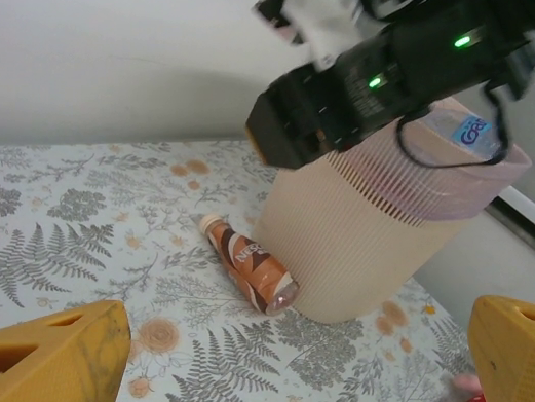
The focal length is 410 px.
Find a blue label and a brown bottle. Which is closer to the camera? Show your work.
Blue label: at (473, 126), depth ≈ 54.8 cm
Brown bottle: at (268, 286), depth ≈ 47.5 cm
Comparison: 47.5 < 54.8
Closer to the camera: brown bottle
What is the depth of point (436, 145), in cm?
38.6
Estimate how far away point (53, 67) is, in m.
0.56
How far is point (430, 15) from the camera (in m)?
0.22
